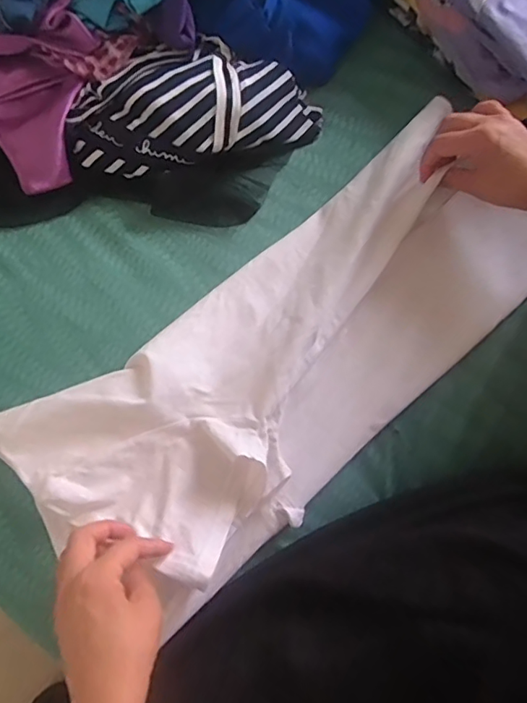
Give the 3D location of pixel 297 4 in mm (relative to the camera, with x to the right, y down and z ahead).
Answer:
(37, -378, 544)

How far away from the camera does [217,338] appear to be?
0.50 meters

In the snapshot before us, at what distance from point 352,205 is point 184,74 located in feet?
0.72

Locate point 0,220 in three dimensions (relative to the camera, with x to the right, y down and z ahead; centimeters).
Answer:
(-28.9, -14.4, 54.1)

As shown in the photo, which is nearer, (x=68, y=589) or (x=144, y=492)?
(x=68, y=589)

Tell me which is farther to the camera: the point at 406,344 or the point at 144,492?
the point at 406,344

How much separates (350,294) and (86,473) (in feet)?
0.97

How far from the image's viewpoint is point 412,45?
2.054ft

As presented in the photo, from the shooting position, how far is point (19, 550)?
48.0 centimetres

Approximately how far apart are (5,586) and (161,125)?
46.4 cm

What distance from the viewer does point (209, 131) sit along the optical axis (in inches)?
20.45

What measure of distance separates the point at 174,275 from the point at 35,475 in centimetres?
23.0

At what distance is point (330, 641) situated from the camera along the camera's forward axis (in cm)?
41.1

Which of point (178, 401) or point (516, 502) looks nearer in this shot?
point (516, 502)

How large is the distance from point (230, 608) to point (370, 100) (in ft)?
1.79

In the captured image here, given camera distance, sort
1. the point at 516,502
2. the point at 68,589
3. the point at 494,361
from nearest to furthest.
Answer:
the point at 68,589 < the point at 516,502 < the point at 494,361

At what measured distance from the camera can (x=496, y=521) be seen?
41.8 cm

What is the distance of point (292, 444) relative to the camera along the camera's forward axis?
0.49m

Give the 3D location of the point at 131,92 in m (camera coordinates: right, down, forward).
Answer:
(-0.136, -0.266, 0.506)

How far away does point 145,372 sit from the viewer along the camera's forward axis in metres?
0.48

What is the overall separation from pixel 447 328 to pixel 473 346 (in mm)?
29

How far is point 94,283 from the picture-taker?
0.52 m

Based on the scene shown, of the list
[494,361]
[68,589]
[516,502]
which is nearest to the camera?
[68,589]
